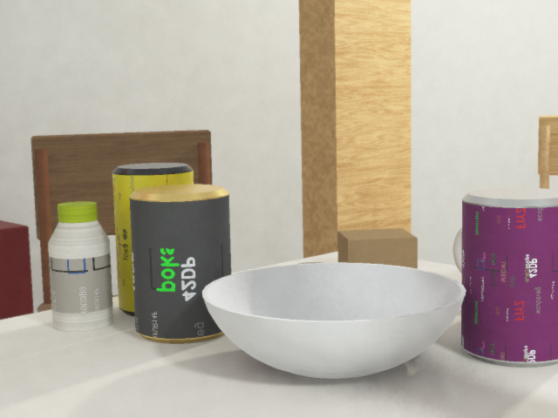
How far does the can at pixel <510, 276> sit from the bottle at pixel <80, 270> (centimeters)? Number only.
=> 31.9
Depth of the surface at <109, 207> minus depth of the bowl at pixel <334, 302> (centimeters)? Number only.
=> 141.2
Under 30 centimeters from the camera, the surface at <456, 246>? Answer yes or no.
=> No.
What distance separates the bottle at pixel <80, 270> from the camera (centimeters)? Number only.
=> 67.0
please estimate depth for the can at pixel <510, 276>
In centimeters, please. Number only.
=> 55.8
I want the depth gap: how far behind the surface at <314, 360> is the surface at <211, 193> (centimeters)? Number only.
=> 11.4
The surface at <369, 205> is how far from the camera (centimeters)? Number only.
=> 249.8
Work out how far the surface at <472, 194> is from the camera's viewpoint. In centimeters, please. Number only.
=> 58.3
